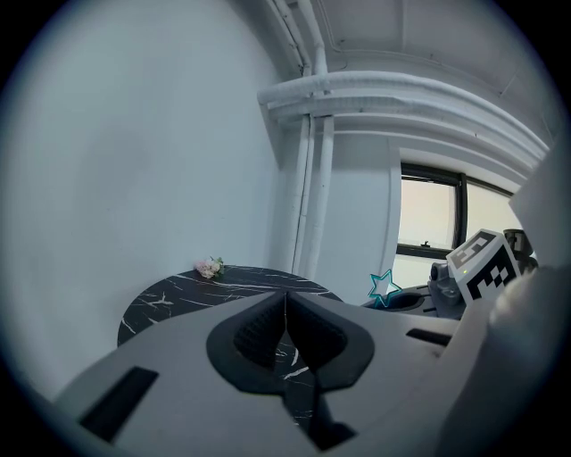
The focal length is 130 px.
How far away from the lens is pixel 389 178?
3.285ft

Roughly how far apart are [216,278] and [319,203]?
86.2 cm

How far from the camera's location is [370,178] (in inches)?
42.13

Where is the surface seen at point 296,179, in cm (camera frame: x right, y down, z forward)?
(8.9, -39.8, 108.7)

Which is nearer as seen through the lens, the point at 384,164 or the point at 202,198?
the point at 202,198

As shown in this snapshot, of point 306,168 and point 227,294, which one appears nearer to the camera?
point 227,294

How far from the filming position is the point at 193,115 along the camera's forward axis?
1.596 feet

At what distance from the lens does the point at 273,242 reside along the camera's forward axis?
140.2cm

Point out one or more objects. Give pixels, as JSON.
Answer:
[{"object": "star", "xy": [385, 286]}]

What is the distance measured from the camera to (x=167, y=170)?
18.06 inches

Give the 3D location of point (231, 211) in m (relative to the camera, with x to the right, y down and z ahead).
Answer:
(-0.369, -0.105, 0.875)

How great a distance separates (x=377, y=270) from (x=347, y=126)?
1.44 meters

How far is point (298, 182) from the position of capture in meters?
1.08

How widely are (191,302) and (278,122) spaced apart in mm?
1655

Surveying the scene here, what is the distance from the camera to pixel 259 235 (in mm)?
1218

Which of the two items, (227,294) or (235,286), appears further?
(235,286)

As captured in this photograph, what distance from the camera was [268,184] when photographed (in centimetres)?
125.6

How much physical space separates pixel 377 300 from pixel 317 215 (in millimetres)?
904
